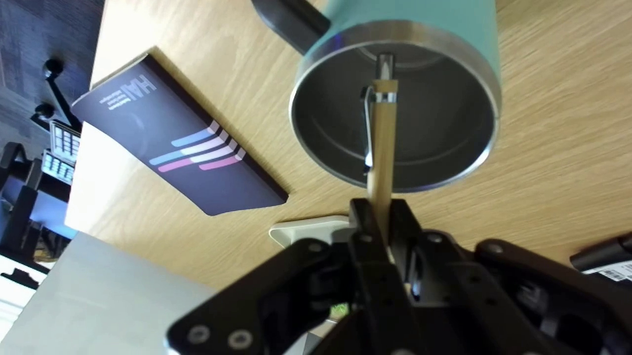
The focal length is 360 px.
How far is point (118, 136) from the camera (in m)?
0.403
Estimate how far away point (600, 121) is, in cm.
26.3
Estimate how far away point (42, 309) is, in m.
0.756
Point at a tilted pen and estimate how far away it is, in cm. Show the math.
Pixel: (383, 138)
Endpoints: (367, 147), (394, 148)
Span in the image = √((394 - 367)² + (148 - 147)²) = 27 px
Actual span ≈ 1.1 cm
Depth = focal length · actual span / span in the image = 360 · 1.1 / 27 = 14.7 cm
